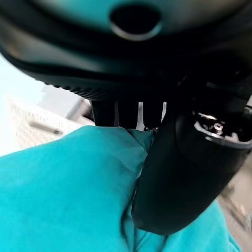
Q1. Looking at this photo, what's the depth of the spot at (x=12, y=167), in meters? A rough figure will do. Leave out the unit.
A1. 0.09

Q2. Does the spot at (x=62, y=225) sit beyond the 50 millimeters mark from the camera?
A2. Yes

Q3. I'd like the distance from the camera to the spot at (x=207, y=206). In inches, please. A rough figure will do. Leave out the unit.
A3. 3

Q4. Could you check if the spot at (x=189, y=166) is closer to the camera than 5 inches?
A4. Yes

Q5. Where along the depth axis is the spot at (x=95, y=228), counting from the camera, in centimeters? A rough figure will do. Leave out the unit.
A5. 8

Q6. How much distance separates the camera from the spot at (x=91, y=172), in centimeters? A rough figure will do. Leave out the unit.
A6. 9

